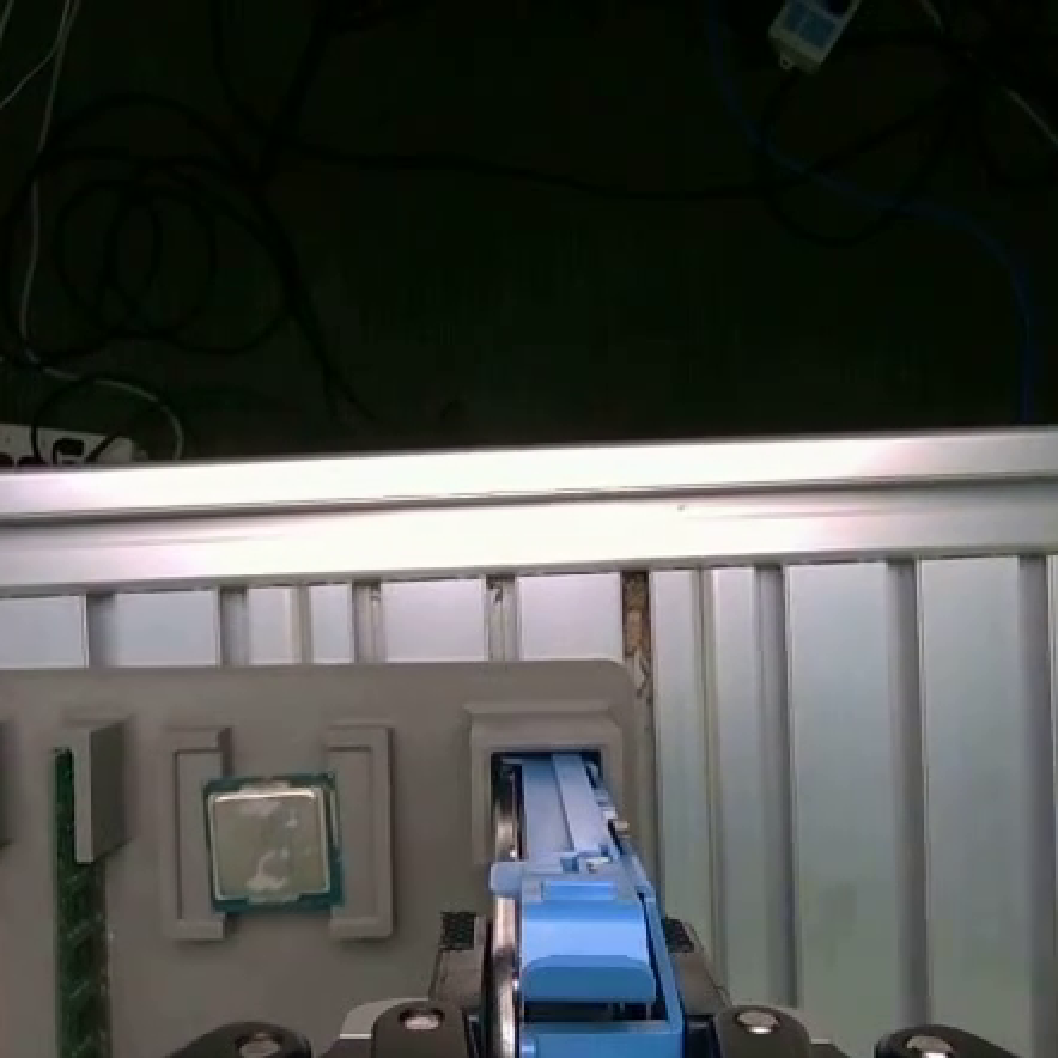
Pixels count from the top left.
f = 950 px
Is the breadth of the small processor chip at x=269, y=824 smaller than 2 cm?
no
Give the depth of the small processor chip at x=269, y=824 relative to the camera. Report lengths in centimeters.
about 26.2 cm
